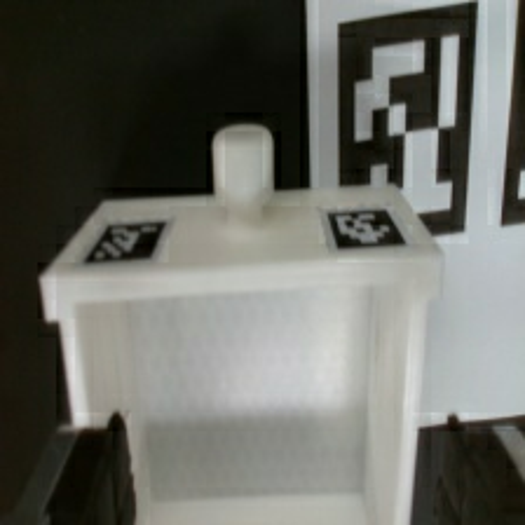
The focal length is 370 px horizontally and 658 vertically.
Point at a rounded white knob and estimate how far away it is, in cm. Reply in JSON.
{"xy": [242, 155], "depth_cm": 11.1}
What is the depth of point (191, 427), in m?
0.16
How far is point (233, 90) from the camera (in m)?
0.14
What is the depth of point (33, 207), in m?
0.14
